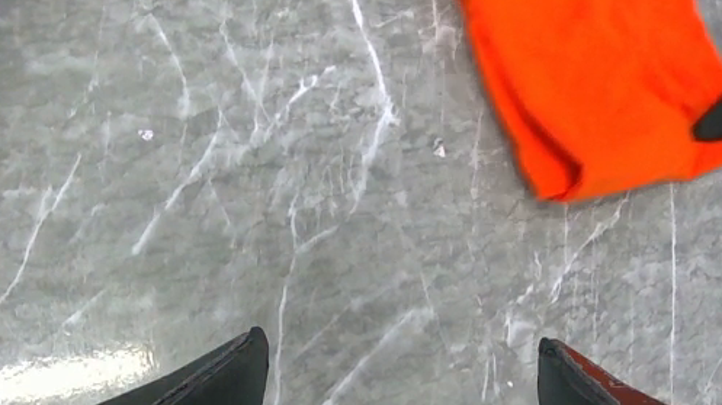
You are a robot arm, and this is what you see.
remaining stroke from the fingertips to the cloth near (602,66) ... 32.4 centimetres
left/right shift for the cloth ... right: 13.8 centimetres
